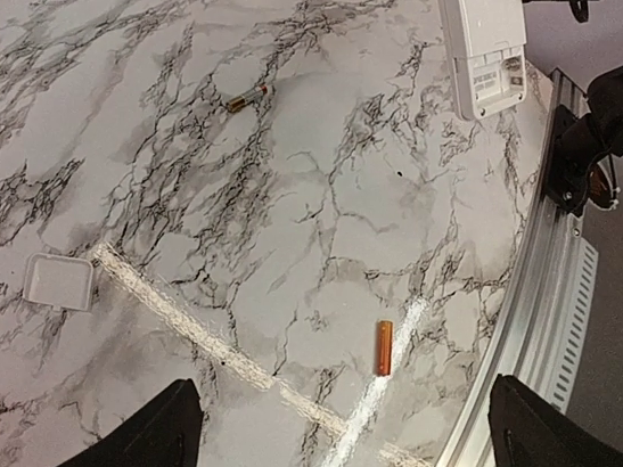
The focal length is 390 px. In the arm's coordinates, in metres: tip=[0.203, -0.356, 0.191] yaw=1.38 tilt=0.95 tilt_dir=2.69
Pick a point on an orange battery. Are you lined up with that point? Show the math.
Orange battery: at (384, 346)
Where the gripper would land, going straight down: (262, 396)
Error right in the image ≈ 0.090 m
Error up in the image ≈ 0.038 m
Image right, in the arm's axes = (cos(yaw), sin(yaw)) = (cos(1.38), sin(1.38)) = (0.190, 0.982)
Image up, in the arm's axes = (-sin(yaw), cos(yaw)) = (-0.982, 0.190)
Move = error right × image right + error up × image up = 0.090 × (0.190, 0.982) + 0.038 × (-0.982, 0.190) = (-0.020, 0.096) m
Goal = tip + move = (0.203, -0.356) + (-0.020, 0.096) = (0.183, -0.260) m
Distance to move = √((-0.020)² + 0.096²) = 0.098 m
Lined up (within 0.02 m)? 0.098 ≥ 0.02, so no
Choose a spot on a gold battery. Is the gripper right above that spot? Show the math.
Gold battery: at (246, 96)
Where the gripper would land, going straight down: (262, 396)
Error right in the image ≈ -0.036 m
Error up in the image ≈ 0.254 m
Image right, in the arm's axes = (cos(yaw), sin(yaw)) = (cos(1.38), sin(1.38)) = (0.190, 0.982)
Image up, in the arm's axes = (-sin(yaw), cos(yaw)) = (-0.982, 0.190)
Move = error right × image right + error up × image up = -0.036 × (0.190, 0.982) + 0.254 × (-0.982, 0.190) = (-0.256, 0.013) m
Goal = tip + move = (0.203, -0.356) + (-0.256, 0.013) = (-0.053, -0.343) m
Distance to move = √((-0.256)² + 0.013²) = 0.256 m
Lined up (within 0.02 m)? 0.256 ≥ 0.02, so no
